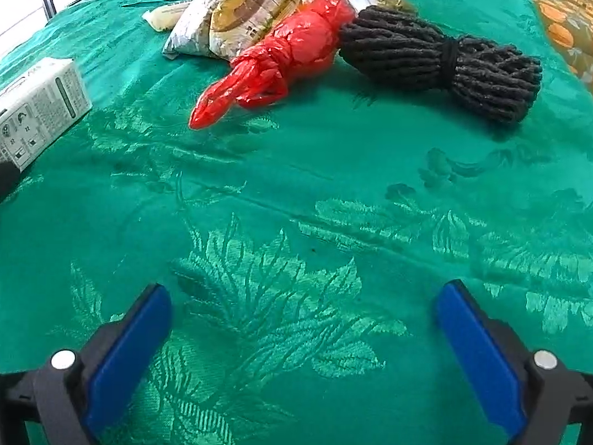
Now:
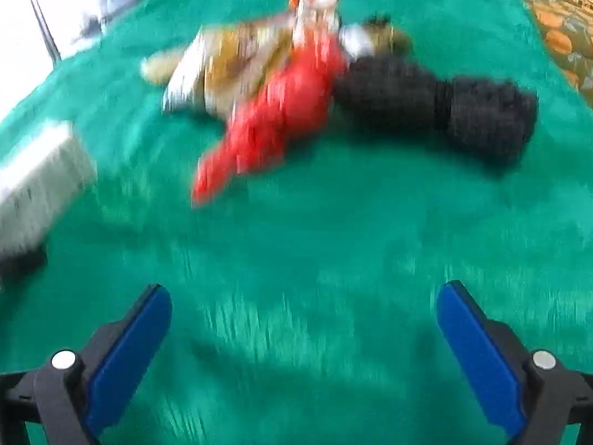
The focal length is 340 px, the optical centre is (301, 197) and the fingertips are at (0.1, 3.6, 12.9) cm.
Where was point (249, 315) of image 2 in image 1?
[243, 247]
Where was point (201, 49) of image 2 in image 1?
out of view
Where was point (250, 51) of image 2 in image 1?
[259, 0]
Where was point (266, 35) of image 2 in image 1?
out of view
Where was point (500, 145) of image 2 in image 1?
[503, 104]
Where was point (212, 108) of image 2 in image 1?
[216, 49]
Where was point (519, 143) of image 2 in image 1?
[521, 105]
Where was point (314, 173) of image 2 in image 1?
[316, 115]
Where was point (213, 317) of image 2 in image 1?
[205, 248]
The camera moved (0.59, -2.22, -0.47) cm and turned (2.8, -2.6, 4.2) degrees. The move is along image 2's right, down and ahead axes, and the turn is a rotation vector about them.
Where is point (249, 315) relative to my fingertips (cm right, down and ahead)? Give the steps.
In image 1: (243, 247)
Lens distortion: too large to triangulate
Depth ~ 12.7 cm
Right of the camera ~ -2.1 cm
Down from the camera ~ 4.6 cm
From the fingertips = (right, down, depth) - fingertips = (-2.1, 4.6, 12.7) - (0.1, 3.6, 12.9) = (-2.2, 1.0, -0.2) cm
Between the fingers? maybe
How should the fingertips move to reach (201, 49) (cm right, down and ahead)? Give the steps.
In image 1: out of view, so can't triangulate
Depth ~ 20.2 cm
Right of the camera ~ -6.6 cm
Down from the camera ~ -9.8 cm
From the fingertips = (right, down, depth) - fingertips = (-6.6, -9.8, 20.2) - (0.1, 3.6, 12.9) = (-6.7, -13.4, 7.3) cm
Between the fingers? no
